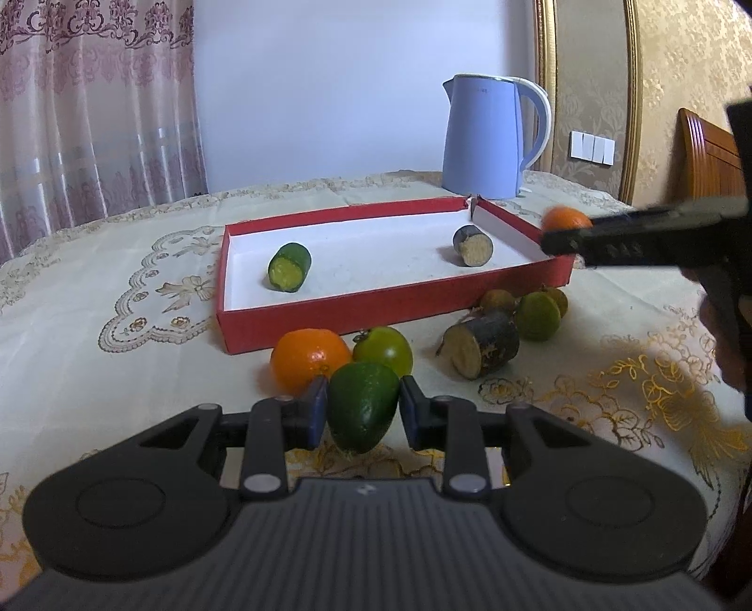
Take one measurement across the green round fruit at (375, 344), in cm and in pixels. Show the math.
Physical span ≈ 3.4 cm
Endpoints: (355, 337), (412, 359)
Span in the image = √((412 - 355)² + (359 - 337)²) = 61 px
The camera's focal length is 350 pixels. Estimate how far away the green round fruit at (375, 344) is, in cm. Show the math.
Distance from the camera = focal length · physical span / span in the image = 350 · 3.4 / 61 = 19.5 cm
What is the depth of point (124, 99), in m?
0.769
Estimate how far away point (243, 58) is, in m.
1.001
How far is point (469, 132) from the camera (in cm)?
54.6
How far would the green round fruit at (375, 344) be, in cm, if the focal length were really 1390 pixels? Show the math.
Distance from the camera = focal length · physical span / span in the image = 1390 · 3.4 / 61 = 77.5 cm
